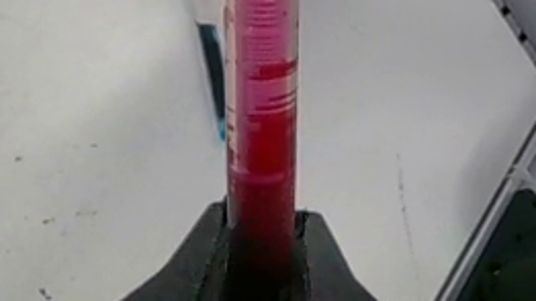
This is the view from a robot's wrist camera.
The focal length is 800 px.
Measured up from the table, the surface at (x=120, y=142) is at 0 cm.
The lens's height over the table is 35 cm.
